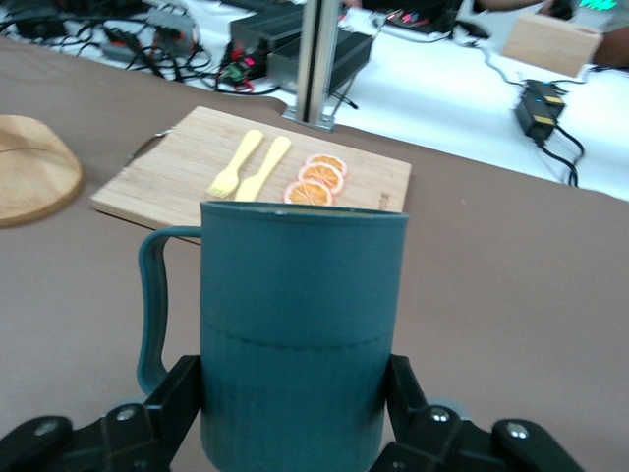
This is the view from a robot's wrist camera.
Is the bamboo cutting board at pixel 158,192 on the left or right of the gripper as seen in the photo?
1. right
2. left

2.

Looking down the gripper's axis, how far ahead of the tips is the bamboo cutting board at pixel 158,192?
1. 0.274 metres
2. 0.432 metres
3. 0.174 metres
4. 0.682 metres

1.

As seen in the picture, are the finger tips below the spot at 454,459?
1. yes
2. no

2.

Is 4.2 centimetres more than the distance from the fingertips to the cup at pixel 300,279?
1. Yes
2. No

2.

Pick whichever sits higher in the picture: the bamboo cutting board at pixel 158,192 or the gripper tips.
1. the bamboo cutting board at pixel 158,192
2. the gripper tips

1.

